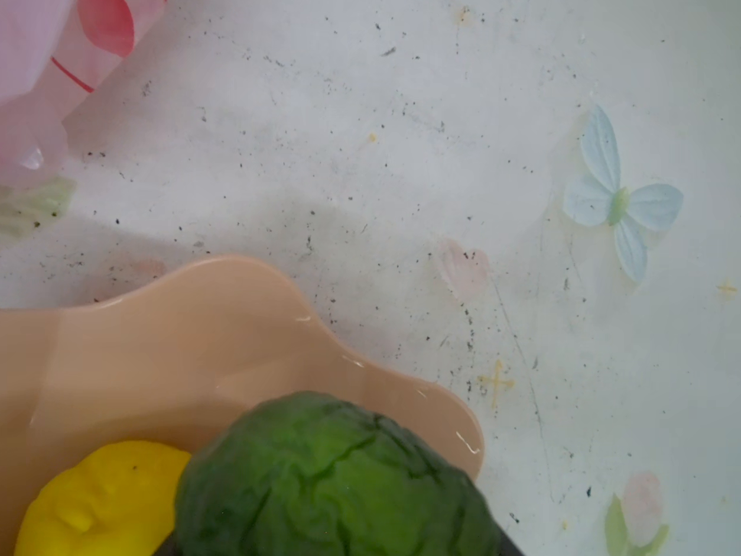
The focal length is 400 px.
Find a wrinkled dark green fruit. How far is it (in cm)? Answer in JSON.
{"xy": [337, 536], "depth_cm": 6.4}
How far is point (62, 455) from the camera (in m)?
0.148
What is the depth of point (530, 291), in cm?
24.9
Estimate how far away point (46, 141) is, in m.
0.130
